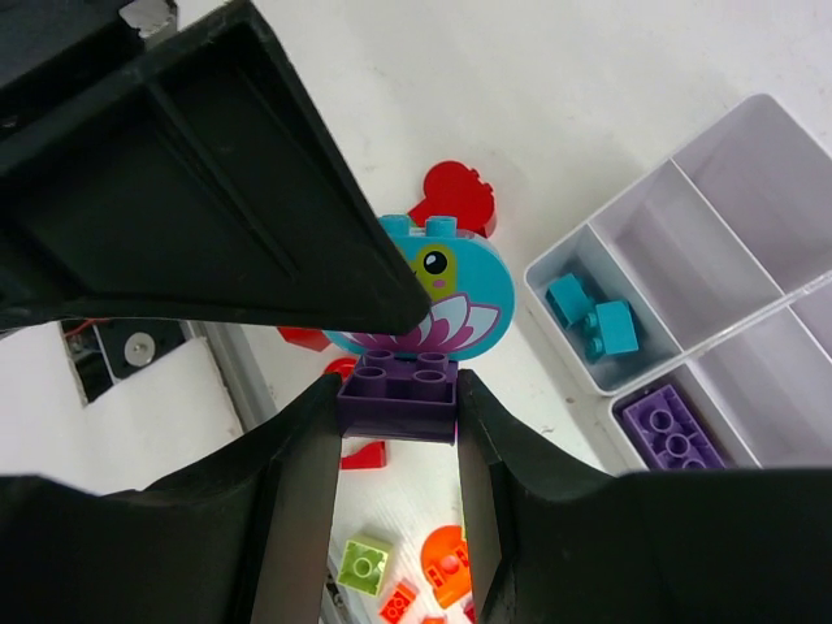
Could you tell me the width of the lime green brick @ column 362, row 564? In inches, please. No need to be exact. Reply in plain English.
A gripper closing on the lime green brick @ column 362, row 564 needs an opening of about 1 inch.
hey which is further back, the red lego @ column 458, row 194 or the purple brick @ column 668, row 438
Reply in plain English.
Between the red lego @ column 458, row 194 and the purple brick @ column 668, row 438, the greater distance from the camera belongs to the red lego.
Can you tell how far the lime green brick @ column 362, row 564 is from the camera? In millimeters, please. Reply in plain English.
From the viewpoint of this photo, the lime green brick @ column 362, row 564 is 367 millimeters away.
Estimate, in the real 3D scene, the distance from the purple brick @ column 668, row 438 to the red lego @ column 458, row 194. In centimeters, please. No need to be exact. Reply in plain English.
Measured in 3D, the distance from the purple brick @ column 668, row 438 to the red lego @ column 458, row 194 is 22 centimeters.
